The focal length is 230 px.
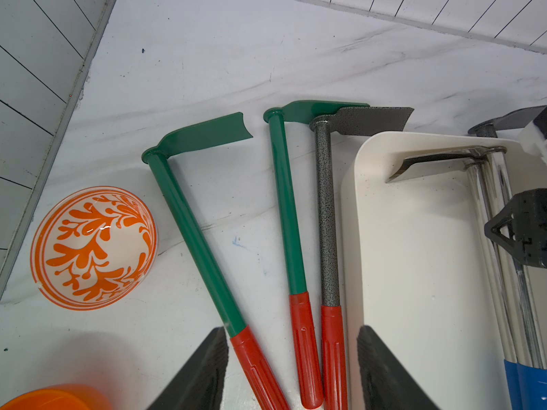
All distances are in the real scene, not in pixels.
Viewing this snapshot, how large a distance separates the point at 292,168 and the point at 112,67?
0.297m

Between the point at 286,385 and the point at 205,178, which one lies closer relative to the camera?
the point at 286,385

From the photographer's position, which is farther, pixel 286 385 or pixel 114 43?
pixel 114 43

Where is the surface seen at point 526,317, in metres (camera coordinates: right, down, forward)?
(0.301, 0.125, 0.261)

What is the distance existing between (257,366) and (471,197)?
14.58 inches

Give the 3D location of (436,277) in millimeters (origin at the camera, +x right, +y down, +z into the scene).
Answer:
(220, 92, 302)

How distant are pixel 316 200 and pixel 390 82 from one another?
0.238m

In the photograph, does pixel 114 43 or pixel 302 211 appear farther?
pixel 114 43

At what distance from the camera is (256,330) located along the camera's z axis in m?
0.273

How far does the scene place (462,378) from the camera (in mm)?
275

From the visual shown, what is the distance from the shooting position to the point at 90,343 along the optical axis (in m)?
0.259

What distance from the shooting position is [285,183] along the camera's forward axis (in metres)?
0.294

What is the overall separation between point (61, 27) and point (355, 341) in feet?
1.815

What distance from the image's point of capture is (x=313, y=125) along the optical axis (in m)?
0.326

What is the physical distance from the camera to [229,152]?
1.068 ft

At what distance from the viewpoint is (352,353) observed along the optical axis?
0.250 m

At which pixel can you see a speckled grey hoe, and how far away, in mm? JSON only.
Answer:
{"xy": [327, 213], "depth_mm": 292}

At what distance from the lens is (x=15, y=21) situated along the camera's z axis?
291mm

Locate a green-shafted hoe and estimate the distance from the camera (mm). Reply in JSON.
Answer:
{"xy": [191, 231], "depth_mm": 272}
